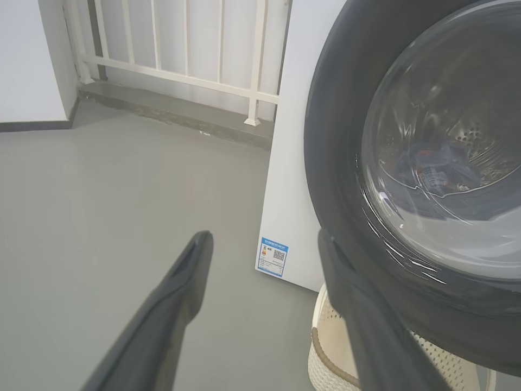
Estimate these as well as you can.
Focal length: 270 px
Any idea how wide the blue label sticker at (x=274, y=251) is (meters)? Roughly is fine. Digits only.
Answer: 0.06
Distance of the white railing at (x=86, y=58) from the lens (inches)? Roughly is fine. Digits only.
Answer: 51
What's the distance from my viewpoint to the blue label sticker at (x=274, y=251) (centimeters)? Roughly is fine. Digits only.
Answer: 62
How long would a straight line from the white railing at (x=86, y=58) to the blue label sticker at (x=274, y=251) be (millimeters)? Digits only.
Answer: 1406
